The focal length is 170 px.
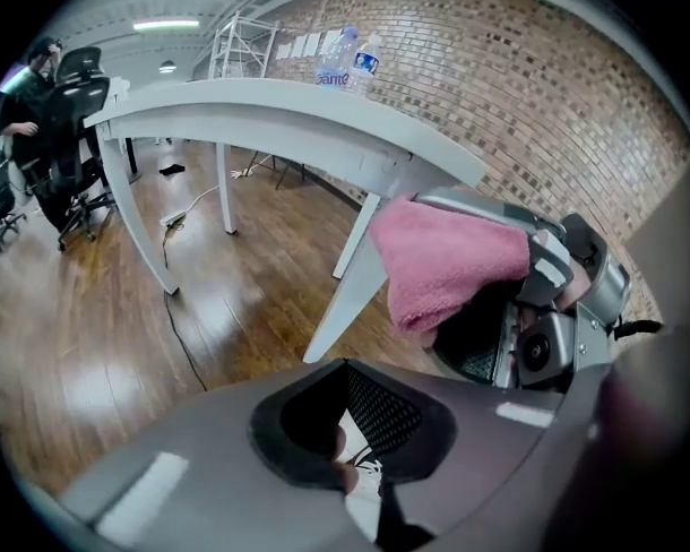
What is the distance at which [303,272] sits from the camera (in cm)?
95.1

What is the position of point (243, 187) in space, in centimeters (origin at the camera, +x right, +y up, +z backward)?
(-92.2, 81.4, -133.2)

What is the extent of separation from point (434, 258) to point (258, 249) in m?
1.04

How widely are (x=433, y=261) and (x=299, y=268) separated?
93.1 cm

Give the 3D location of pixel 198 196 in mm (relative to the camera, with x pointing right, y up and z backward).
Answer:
(-1201, 658, -1077)

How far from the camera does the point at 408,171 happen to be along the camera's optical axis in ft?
0.46

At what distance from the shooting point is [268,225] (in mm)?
1107

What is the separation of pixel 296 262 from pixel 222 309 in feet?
1.54

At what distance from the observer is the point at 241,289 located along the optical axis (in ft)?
2.49

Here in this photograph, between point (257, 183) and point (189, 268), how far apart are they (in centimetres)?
111.7

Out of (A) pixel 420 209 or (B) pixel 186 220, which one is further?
(B) pixel 186 220

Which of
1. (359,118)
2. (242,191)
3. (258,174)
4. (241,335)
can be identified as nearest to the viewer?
(359,118)

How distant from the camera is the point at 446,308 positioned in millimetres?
74

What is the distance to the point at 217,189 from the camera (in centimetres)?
120.3

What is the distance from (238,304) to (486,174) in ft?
5.27

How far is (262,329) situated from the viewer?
0.68m

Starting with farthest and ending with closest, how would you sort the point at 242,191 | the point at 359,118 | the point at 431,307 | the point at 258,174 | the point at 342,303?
the point at 258,174
the point at 242,191
the point at 342,303
the point at 359,118
the point at 431,307

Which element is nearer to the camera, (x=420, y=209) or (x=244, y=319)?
(x=420, y=209)

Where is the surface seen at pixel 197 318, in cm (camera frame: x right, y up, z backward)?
(-63.9, -18.5, -59.7)

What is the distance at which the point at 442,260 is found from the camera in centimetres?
7.5

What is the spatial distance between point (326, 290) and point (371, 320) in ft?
0.96

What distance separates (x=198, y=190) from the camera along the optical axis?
1.12m

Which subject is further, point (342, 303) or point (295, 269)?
point (295, 269)
